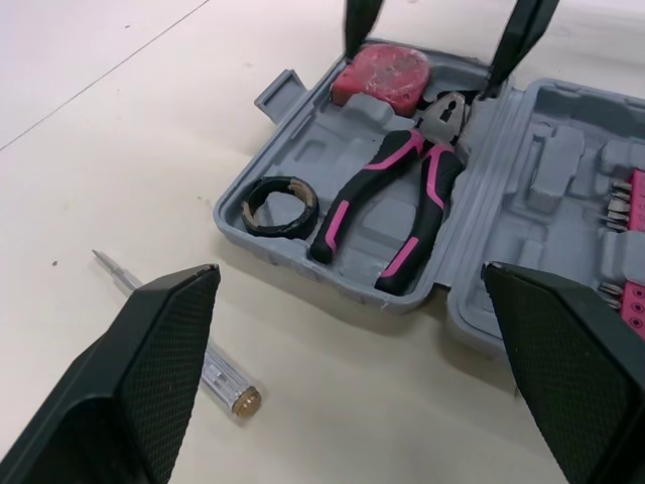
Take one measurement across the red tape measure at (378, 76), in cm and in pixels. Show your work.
Real size ≈ 6.0 cm
Opposite edges: (343, 70), (427, 85)
Size in pixels = √((427 - 343)² + (85 - 70)²) = 85 px
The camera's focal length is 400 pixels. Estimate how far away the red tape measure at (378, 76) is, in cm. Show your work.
Depth = focal length × real size / size in pixels = 400 × 6.0 / 85 = 28.2 cm
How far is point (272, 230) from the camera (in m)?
0.209
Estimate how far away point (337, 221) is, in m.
0.204
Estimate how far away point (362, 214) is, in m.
0.219
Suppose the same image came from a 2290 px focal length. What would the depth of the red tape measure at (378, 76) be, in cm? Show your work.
Depth = focal length × real size / size in pixels = 2290 × 6.0 / 85 = 161.6 cm
